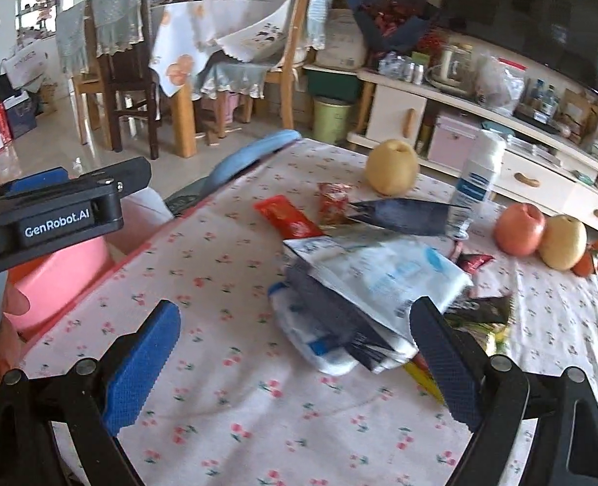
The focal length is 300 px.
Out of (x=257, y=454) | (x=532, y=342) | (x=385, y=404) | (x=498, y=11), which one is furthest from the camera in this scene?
(x=498, y=11)

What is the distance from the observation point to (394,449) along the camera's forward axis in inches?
6.95

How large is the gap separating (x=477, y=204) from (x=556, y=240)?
0.447ft

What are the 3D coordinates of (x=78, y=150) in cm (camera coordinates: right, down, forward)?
(-143.1, -56.9, 149.8)

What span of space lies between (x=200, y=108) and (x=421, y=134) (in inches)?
48.02

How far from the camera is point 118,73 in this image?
1137mm

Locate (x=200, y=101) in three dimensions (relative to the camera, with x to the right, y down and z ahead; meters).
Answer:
(-0.568, -0.801, 1.522)

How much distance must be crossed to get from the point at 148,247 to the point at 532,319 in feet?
1.466

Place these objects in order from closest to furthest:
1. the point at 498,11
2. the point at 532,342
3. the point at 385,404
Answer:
1. the point at 385,404
2. the point at 532,342
3. the point at 498,11

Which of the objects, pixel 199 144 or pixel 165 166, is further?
pixel 199 144

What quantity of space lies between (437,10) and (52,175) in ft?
5.248

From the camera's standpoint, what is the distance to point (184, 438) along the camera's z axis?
6.79 inches

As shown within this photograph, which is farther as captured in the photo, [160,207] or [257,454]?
[160,207]

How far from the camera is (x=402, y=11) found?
1039 millimetres

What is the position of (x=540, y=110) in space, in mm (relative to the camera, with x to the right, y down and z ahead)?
(1177, -611, 1003)

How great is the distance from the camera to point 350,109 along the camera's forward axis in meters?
1.434

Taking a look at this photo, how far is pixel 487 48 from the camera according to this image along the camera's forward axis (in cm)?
104.4

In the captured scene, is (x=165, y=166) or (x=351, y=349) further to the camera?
(x=165, y=166)

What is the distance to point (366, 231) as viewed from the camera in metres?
0.336

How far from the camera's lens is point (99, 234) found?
0.098 m

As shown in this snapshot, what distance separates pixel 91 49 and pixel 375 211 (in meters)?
1.601

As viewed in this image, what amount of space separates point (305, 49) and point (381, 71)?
1.359ft

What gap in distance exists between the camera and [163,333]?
0.312 feet
